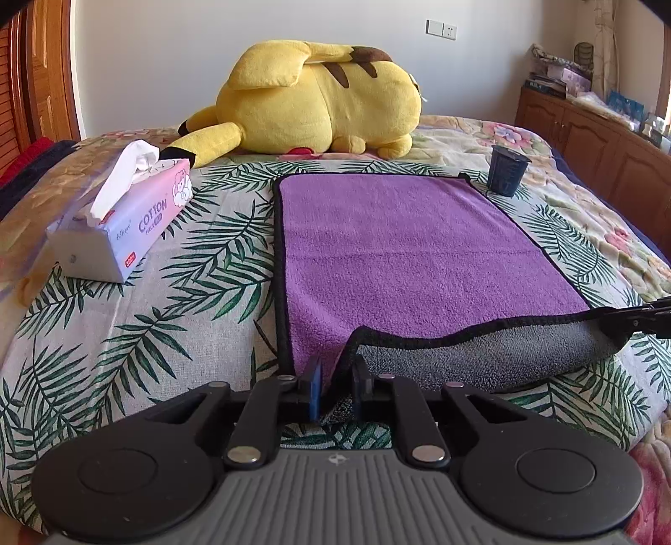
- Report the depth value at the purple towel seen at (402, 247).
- 10.7 inches
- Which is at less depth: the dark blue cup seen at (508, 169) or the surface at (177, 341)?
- the surface at (177, 341)
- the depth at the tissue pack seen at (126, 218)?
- 8.0 inches
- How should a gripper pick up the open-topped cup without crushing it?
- Gently, by its sides.
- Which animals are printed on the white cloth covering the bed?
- None; it has green leaves.
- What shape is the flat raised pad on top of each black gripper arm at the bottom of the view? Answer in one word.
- Round
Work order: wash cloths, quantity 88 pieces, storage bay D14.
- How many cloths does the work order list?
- 88 pieces
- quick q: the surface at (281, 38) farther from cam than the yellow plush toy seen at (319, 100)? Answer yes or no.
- yes
